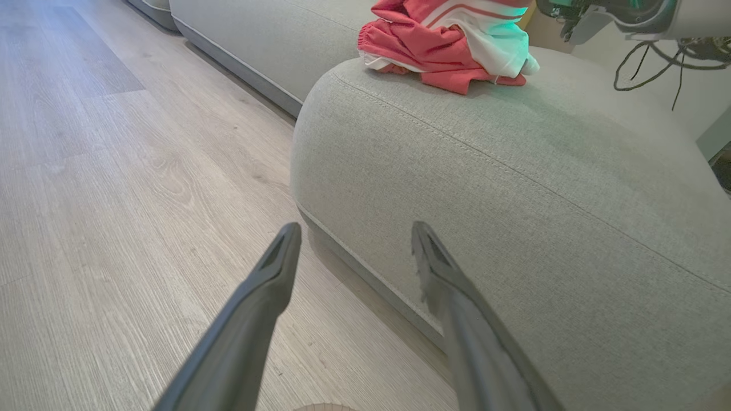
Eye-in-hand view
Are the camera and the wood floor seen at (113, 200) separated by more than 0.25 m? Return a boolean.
True
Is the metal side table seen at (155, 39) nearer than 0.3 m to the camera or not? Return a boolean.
I can't see the metal side table here.
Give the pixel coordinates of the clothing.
(445, 45)
